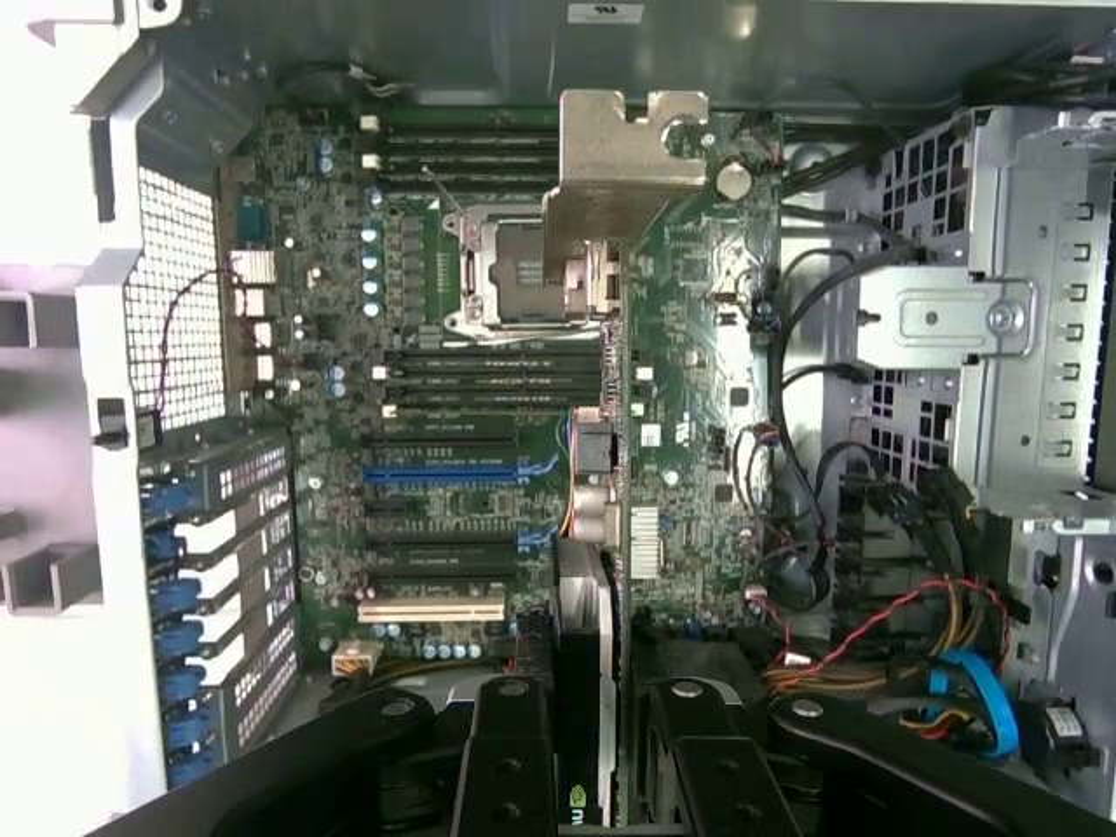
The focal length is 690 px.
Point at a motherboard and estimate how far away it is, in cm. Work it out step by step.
Location: (431, 375)
Opposite edges: (256, 389), (762, 369)
Size in the image = sqrt((762 - 256)^2 + (389 - 369)^2) = 506 px
Physical size: about 29.1 cm
Depth = focal length * physical size / size in the image = 690 * 29.1 / 506 = 39.7 cm
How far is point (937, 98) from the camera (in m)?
0.368
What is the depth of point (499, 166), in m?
0.383
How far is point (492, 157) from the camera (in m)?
0.383
